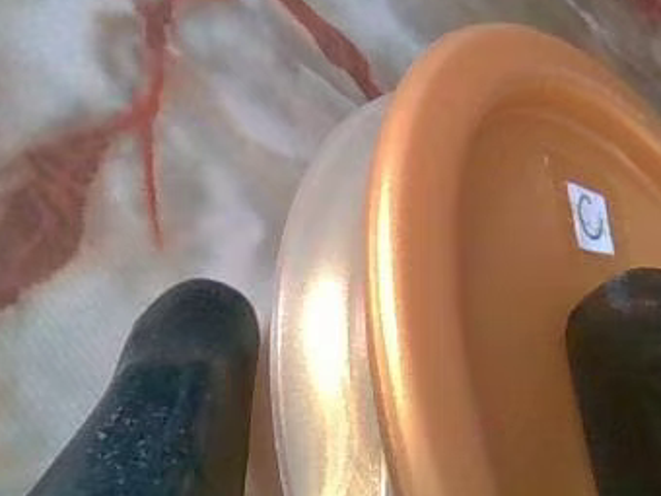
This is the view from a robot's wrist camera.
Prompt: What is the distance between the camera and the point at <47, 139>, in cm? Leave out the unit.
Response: 13.5

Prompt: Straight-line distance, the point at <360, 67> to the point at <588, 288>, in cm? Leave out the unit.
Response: 10.8

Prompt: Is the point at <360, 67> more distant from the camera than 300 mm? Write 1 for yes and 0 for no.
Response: 0

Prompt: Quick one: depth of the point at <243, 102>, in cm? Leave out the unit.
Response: 17.2

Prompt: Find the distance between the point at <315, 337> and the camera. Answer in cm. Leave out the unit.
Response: 9.0

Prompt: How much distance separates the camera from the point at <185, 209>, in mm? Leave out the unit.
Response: 148

